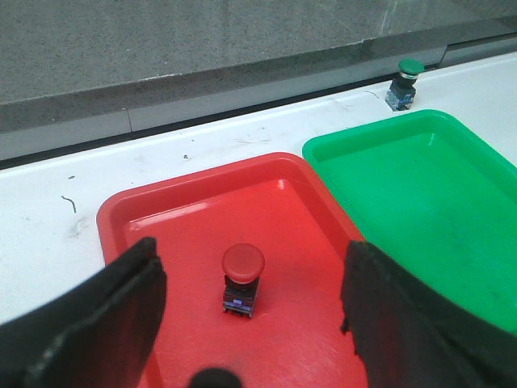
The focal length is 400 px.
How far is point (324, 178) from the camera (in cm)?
50.2
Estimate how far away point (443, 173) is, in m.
0.552
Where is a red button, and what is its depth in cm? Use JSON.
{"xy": [243, 259], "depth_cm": 34.9}
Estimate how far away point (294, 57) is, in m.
0.580
